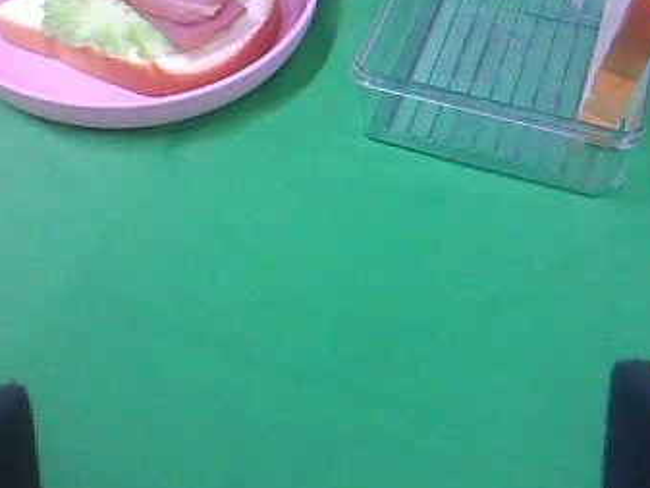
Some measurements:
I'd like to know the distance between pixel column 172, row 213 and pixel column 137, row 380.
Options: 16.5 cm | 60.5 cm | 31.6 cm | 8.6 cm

8.6 cm

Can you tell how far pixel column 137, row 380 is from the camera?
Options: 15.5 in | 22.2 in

15.5 in

